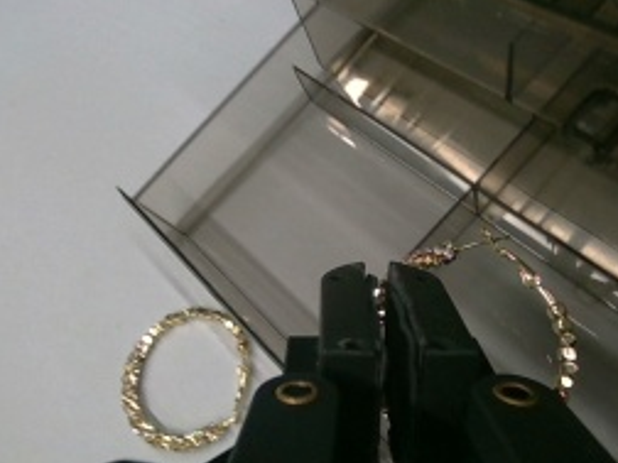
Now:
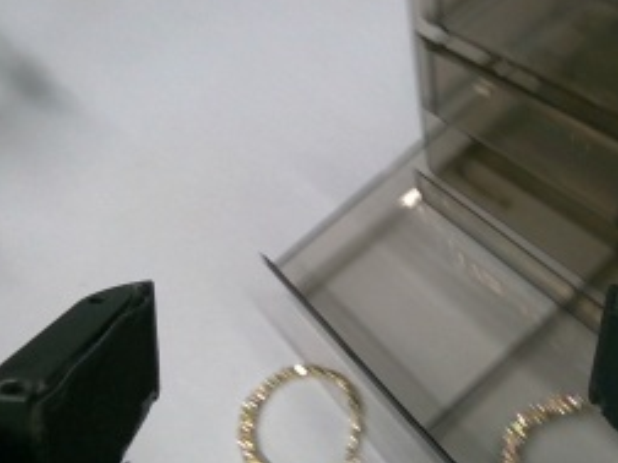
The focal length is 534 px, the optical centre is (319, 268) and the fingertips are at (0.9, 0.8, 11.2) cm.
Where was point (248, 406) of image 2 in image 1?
[133, 359]
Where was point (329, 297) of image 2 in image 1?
[215, 229]
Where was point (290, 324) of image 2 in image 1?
[173, 264]
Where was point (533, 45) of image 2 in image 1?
out of view
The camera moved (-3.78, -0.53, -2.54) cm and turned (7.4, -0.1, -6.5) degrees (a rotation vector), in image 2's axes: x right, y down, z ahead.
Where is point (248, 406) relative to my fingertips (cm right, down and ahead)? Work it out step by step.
In image 1: (133, 359)
Lens distortion: small
With the camera's turn undone = (133, 359) rotated by (-7.4, 0.1, 6.5) degrees = (115, 409)
Shift in x = 115 - 248 = -133 px
Pixels from centre = 115 - 319 = -204 px
Depth = (focal length * move right - pixels from centre * move ahead) / shift = (534 * (-3.78) - (-204) * (-2.54)) / (-133) = (-2018.52 - 518.16) / (-133) = -2536.68 / (-133) = 19.1 cm
Right of the camera = (x - centre x) * depth / focal length = (248 - 319) * 19.1 / 534 = -2.5 cm
Down from the camera = (y - centre y) * depth / focal length = (406 - 268) * 19.1 / 534 = 4.9 cm
From the fingertips = (right, down, depth) - fingertips = (-2.5, 4.9, 19.1) - (0.9, 0.8, 11.2) = (-3.4, 4.1, 7.9) cm
Between the fingers? no
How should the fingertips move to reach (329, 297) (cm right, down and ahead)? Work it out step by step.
In image 1: (215, 229)
Lens distortion: small
With the camera's turn undone = (215, 229) rotated by (-7.4, 0.1, 6.5) degrees = (217, 286)
Shift in x = 217 - 329 = -112 px
Pixels from centre = 217 - 319 = -102 px
Depth = (focal length * move right - pixels from centre * move ahead) / shift = (534 * (-3.78) - (-102) * (-2.54)) / (-112) = (-2018.52 - 259.08) / (-112) = -2277.6 / (-112) = 20.3 cm
Right of the camera = (x - centre x) * depth / focal length = (329 - 319) * 20.3 / 534 = 0.4 cm
Down from the camera = (y - centre y) * depth / focal length = (297 - 268) * 20.3 / 534 = 1.1 cm
From the fingertips = (right, down, depth) - fingertips = (0.4, 1.1, 20.3) - (0.9, 0.8, 11.2) = (-0.5, 0.3, 9.1) cm
Between the fingers? no
